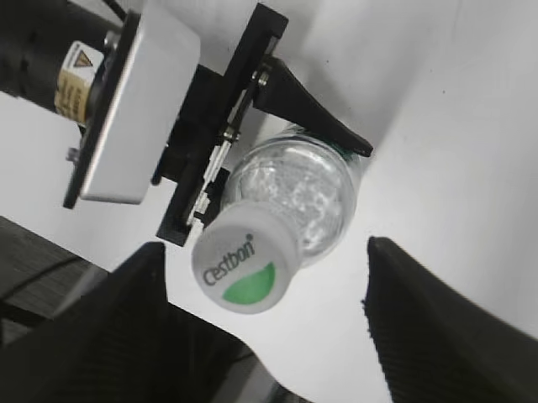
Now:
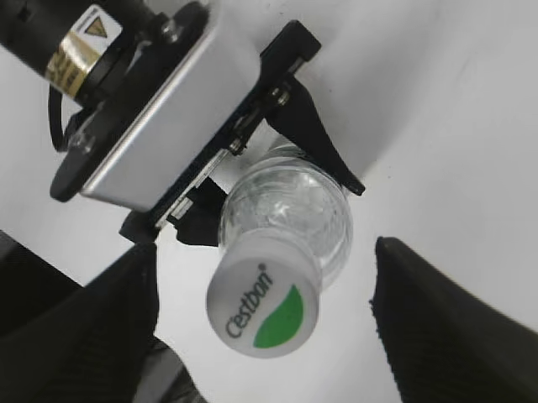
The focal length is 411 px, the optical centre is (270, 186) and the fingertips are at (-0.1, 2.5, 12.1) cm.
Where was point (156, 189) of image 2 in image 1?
[139, 180]
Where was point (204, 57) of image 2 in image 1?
[139, 55]
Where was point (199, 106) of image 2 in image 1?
[152, 97]
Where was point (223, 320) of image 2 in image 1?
[202, 269]
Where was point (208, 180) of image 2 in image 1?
[223, 172]
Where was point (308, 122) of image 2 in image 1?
[289, 94]
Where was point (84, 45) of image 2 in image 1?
[76, 77]
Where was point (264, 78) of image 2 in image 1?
[242, 65]
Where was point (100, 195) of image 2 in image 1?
[94, 195]
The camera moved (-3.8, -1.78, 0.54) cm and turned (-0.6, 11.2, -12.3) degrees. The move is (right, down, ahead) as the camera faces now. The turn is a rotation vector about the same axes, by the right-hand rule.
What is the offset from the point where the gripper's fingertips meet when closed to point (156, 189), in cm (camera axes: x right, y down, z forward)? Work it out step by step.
Match in image 1: (139, 180)
Lens distortion: small
With the camera's turn undone = (139, 180) rotated by (0.6, -11.2, 12.3) degrees = (49, 136)
Shift in x = 49 − 156 = -107 px
Pixels from centre = 49 − 270 = -221 px
Depth = (focal length × move right − pixels from centre × move ahead) / shift = (411 × (-3.8) − (-221) × 0.54) / (-107) = (-1561.8 − (-119.34)) / (-107) = -1442.46 / (-107) = 13.5 cm
Right of the camera = (x − centre x) × depth / focal length = (156 − 270) × 13.5 / 411 = -3.7 cm
Down from the camera = (y − centre y) × depth / focal length = (189 − 186) × 13.5 / 411 = 0.1 cm
From the fingertips = (right, down, depth) − fingertips = (-3.7, 0.1, 13.5) − (-0.1, 2.5, 12.1) = (-3.6, -2.4, 1.4) cm
Between the fingers? no
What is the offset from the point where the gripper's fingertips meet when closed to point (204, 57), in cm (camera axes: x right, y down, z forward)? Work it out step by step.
Match in image 1: (139, 55)
Lens distortion: small
With the camera's turn undone = (139, 55) rotated by (0.6, -11.2, 12.3) degrees = (79, 3)
Shift in x = 79 − 204 = -125 px
Pixels from centre = 79 − 270 = -191 px
Depth = (focal length × move right − pixels from centre × move ahead) / shift = (411 × (-3.8) − (-191) × 0.54) / (-125) = (-1561.8 − (-103.14)) / (-125) = -1458.66 / (-125) = 11.7 cm
Right of the camera = (x − centre x) × depth / focal length = (204 − 270) × 11.7 / 411 = -1.9 cm
Down from the camera = (y − centre y) × depth / focal length = (57 − 186) × 11.7 / 411 = -3.7 cm
From the fingertips = (right, down, depth) − fingertips = (-1.9, -3.7, 11.7) − (-0.1, 2.5, 12.1) = (-1.8, -6.2, -0.4) cm
Between the fingers? no
